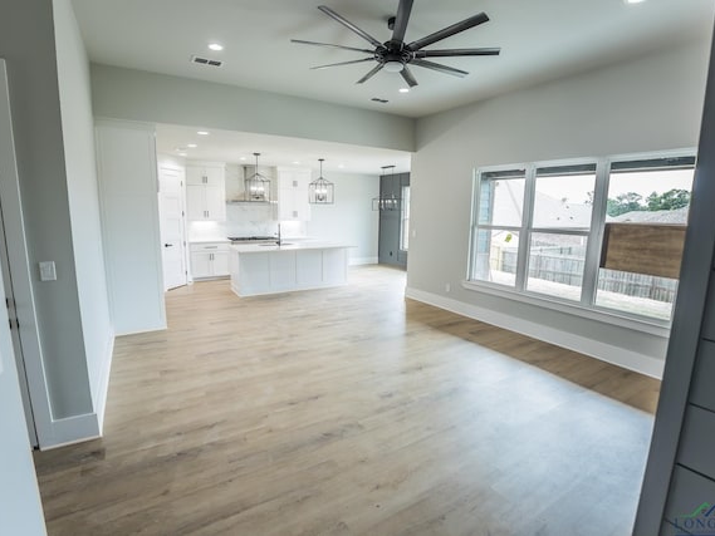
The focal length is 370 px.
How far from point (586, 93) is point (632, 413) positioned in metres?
3.22

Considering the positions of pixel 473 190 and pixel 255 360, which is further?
pixel 473 190

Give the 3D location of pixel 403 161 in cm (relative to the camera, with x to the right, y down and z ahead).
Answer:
(100, -229, 787)

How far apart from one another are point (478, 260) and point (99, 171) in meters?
5.01

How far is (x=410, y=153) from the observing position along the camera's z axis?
21.0ft

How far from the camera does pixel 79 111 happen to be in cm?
305

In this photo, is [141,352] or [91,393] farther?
[141,352]

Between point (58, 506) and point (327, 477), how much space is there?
1.43 m

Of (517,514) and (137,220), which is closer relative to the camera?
(517,514)

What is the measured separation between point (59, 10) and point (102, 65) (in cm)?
198

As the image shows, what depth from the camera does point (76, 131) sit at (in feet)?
9.16

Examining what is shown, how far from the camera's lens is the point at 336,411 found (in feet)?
9.62

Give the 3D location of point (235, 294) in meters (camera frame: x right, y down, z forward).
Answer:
(-2.25, 0.49, 6.80)

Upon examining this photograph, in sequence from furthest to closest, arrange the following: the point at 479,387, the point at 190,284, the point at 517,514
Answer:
the point at 190,284, the point at 479,387, the point at 517,514

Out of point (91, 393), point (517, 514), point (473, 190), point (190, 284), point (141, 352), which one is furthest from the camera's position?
point (190, 284)

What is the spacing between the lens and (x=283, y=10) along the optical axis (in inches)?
114

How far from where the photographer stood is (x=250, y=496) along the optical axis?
206cm

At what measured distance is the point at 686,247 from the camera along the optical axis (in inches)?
32.6

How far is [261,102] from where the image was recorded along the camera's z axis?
15.9 feet

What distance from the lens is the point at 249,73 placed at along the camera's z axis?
421 centimetres

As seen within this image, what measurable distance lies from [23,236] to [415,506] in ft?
9.00

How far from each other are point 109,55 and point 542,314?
567 centimetres

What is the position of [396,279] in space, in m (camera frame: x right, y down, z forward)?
(0.90, 0.26, 8.46)
